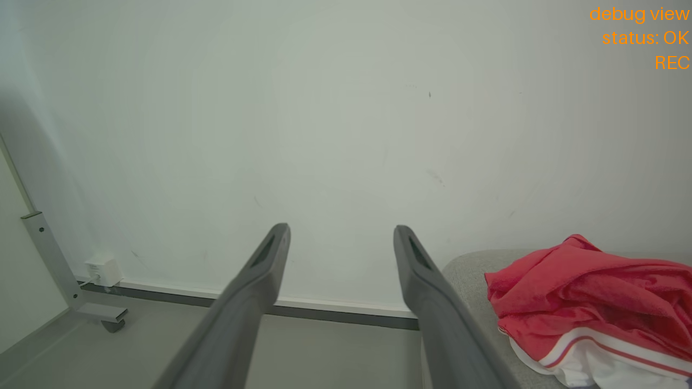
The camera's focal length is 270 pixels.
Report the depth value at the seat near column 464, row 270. 0.429m
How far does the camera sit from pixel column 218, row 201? 0.681m
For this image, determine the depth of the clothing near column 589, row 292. 0.223m
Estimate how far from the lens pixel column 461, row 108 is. 0.495m
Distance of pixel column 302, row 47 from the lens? 0.506m
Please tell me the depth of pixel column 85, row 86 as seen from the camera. 0.630m
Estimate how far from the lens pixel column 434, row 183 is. 0.561m
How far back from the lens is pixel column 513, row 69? 0.455m
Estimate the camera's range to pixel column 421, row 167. 0.553m
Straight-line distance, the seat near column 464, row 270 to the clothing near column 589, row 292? 0.208m
